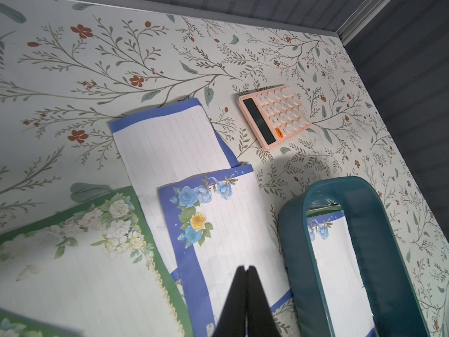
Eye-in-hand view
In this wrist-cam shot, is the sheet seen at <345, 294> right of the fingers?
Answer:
Yes.
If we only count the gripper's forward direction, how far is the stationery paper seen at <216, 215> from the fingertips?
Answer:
The stationery paper seen at <216, 215>: 4.4 in.
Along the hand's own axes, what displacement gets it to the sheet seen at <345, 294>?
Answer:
Using the gripper's own axes, the move from the fingertips to the sheet seen at <345, 294> is 5.8 in to the right, 7.5 in down and 4.2 in forward.
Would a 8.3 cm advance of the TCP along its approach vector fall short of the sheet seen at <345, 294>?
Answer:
Yes.
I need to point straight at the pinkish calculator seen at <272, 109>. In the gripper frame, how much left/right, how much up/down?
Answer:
It's 1.7 in to the right and 1.2 in up.
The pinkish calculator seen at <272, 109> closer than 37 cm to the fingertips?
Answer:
Yes.
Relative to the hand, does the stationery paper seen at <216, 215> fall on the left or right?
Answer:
Left!
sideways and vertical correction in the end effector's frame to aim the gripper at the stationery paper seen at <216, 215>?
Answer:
The in-plane displacement from the gripper axis to the stationery paper seen at <216, 215> amounts to 1.3 in to the left and 2.3 in down.
